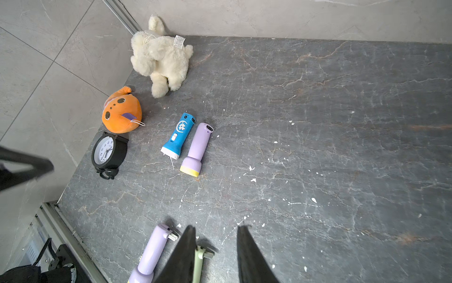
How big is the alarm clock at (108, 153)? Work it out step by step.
True size ~ 14.5 cm
Edges: (100, 176), (116, 134)
Size in pixels = sqrt((116 - 100)**2 + (176 - 134)**2) = 45 px
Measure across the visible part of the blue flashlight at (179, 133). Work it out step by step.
True size ~ 11.3 cm
Edges: (168, 155), (190, 114)
Size in pixels = sqrt((190 - 168)**2 + (155 - 114)**2) = 47 px
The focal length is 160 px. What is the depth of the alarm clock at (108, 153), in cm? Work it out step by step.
Depth = focal length * true size / size in pixels = 160 * 14.5 / 45 = 51.6 cm
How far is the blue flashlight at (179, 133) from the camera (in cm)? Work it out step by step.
Depth = focal length * true size / size in pixels = 160 * 11.3 / 47 = 38.5 cm
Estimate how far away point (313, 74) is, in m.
0.35
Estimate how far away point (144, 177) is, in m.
0.44
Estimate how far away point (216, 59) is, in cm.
48.1
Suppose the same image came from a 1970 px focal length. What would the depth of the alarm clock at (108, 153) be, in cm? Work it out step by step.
Depth = focal length * true size / size in pixels = 1970 * 14.5 / 45 = 634.8 cm
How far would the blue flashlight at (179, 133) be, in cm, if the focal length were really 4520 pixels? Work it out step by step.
Depth = focal length * true size / size in pixels = 4520 * 11.3 / 47 = 1086.7 cm
